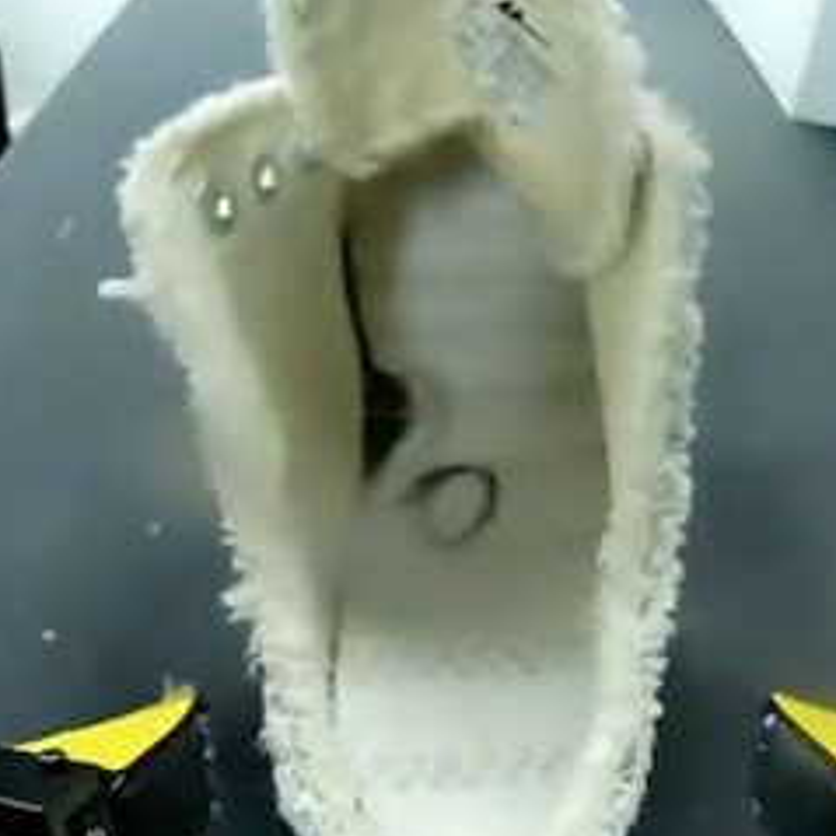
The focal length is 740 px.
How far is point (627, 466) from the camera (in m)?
0.117
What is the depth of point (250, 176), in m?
0.133
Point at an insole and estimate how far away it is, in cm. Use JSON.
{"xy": [470, 645], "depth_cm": 15.6}
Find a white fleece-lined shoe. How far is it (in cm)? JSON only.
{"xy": [477, 445], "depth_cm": 18.5}
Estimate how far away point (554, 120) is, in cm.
13.7
